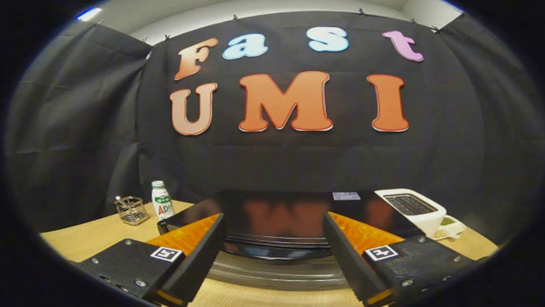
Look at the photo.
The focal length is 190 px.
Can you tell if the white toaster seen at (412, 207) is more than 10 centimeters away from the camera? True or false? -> True
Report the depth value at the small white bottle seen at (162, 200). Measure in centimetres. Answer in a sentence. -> The range from the camera to the small white bottle seen at (162, 200) is 51.0 centimeters.
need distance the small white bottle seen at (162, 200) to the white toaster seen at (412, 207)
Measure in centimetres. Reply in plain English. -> Straight-line distance, the small white bottle seen at (162, 200) to the white toaster seen at (412, 207): 70.4 centimeters.
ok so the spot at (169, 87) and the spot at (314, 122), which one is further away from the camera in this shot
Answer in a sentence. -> Of the two, the spot at (169, 87) and the spot at (314, 122), the farther is the spot at (169, 87).
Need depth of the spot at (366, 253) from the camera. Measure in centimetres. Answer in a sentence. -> The depth of the spot at (366, 253) is 7.6 centimeters.
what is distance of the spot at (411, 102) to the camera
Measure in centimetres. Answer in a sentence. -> Seen from the camera, the spot at (411, 102) lies at a depth of 63.4 centimeters.
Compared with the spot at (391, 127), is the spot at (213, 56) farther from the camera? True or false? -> True
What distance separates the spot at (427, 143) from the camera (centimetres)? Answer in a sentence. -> The spot at (427, 143) is at a depth of 63.1 centimeters.
